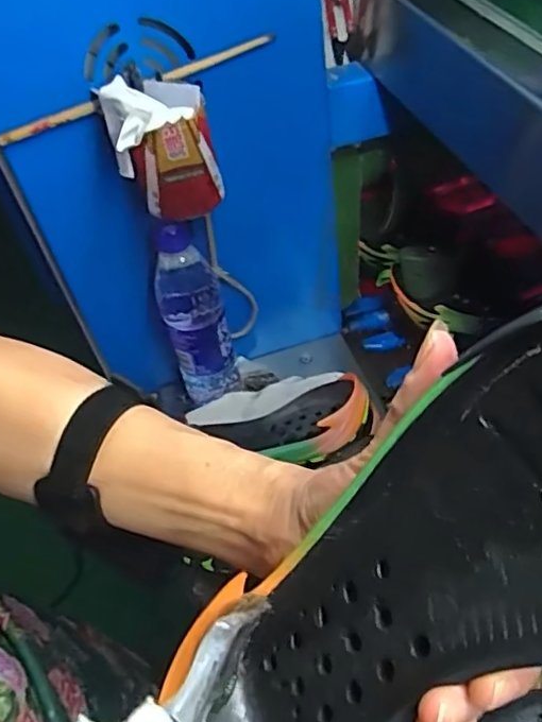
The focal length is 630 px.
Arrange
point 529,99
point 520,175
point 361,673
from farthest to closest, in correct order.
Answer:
point 520,175 > point 529,99 > point 361,673

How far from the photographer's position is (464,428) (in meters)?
0.209

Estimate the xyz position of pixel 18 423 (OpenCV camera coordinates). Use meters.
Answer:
(-0.121, 0.031, 0.320)

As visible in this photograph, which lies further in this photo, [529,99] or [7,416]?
[529,99]

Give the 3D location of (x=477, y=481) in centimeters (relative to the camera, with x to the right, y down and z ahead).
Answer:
(7.0, 4.1, 20.4)

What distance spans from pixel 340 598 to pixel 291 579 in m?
0.025

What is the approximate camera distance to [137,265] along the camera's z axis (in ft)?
2.142

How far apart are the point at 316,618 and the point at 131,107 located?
1.313 feet

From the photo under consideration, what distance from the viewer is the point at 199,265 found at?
2.083 feet

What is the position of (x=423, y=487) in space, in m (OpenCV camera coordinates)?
(0.054, 0.045, 0.217)

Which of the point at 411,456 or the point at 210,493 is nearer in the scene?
the point at 411,456

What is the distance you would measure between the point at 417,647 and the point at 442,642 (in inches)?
0.42

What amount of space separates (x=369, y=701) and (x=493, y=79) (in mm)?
377

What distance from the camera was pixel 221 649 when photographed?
0.742ft

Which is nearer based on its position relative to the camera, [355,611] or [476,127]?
[355,611]

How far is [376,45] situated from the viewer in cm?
59.3

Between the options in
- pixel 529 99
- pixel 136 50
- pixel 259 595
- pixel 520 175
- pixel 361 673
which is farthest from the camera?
pixel 136 50

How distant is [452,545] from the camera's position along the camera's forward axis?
20.5cm

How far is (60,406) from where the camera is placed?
0.321 meters

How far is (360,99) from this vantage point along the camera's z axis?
23.60 inches

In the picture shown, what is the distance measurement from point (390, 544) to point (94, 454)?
0.158 metres

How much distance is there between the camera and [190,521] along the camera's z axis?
296 mm

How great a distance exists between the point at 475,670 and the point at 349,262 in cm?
64.1
